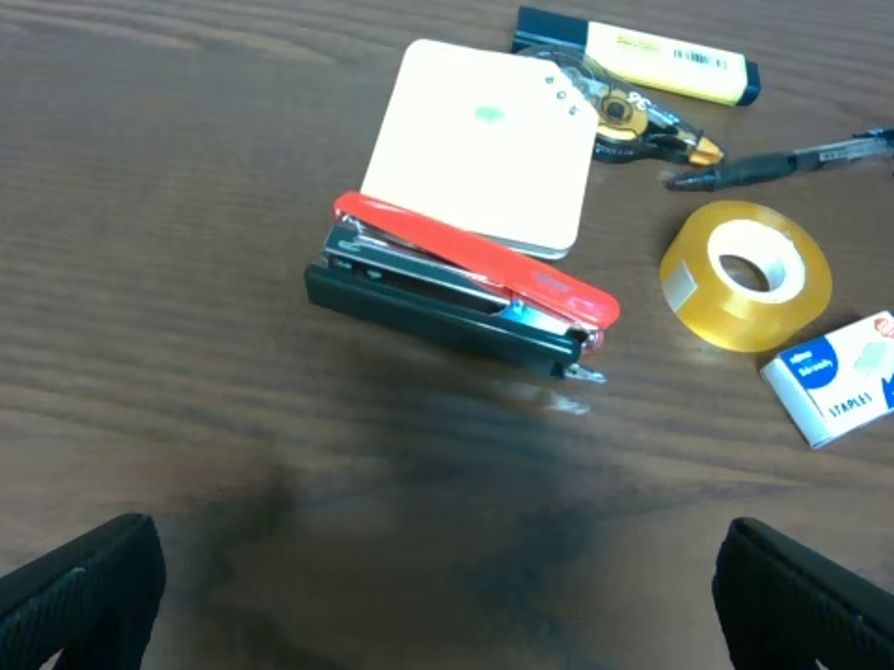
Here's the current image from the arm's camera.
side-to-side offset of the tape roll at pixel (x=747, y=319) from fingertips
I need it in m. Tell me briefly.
From here, 0.107 metres to the right.

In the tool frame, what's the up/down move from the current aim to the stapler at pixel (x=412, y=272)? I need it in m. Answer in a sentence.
Move 0.004 metres up.

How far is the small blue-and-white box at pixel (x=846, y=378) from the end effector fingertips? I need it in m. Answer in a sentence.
It's 0.171 metres.

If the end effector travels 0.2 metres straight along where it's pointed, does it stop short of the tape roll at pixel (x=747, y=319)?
No

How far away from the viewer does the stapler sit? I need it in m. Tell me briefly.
Looks like 0.198 metres.

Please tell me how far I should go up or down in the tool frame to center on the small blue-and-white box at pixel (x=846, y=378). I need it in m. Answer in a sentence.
Move 0.027 metres down.

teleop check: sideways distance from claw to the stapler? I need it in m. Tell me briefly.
Close to 0.007 metres to the left.

